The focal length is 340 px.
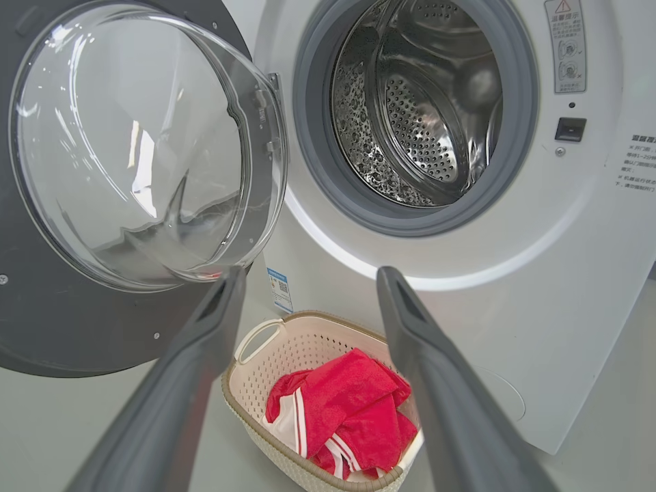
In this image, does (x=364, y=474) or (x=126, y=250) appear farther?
(x=364, y=474)

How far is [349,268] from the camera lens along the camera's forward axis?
0.564m

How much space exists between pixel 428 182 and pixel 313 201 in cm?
19.5

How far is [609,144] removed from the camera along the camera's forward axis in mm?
319

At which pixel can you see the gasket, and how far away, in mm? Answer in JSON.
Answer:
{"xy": [312, 137], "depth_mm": 539}

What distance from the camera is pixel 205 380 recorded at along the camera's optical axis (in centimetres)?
7.9

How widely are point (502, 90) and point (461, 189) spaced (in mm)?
120

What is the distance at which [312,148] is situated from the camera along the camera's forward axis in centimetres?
54.4

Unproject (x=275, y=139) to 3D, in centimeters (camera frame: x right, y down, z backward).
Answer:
(-6.9, -13.5, -43.1)

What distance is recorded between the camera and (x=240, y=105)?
387mm

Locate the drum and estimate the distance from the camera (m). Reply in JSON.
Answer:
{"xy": [414, 115], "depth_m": 0.453}

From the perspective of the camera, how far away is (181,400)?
6.8cm

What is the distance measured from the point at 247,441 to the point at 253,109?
519mm

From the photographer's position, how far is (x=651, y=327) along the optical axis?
71.8cm

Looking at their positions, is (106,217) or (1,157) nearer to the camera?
(1,157)

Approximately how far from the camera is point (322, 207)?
0.573m

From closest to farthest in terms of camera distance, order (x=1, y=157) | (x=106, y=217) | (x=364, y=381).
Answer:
(x=1, y=157) < (x=106, y=217) < (x=364, y=381)

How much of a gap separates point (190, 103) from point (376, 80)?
0.252 m

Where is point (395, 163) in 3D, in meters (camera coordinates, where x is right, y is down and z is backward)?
(0.094, -0.117, -0.499)
